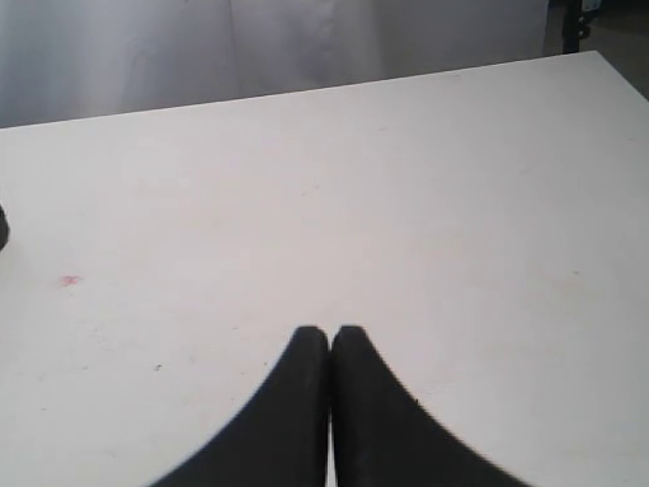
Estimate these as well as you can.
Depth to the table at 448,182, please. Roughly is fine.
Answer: ~49 centimeters
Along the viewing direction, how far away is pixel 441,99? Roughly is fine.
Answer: ~62 centimeters
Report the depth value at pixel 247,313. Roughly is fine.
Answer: ~40 centimeters
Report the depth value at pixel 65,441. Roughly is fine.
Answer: ~34 centimeters
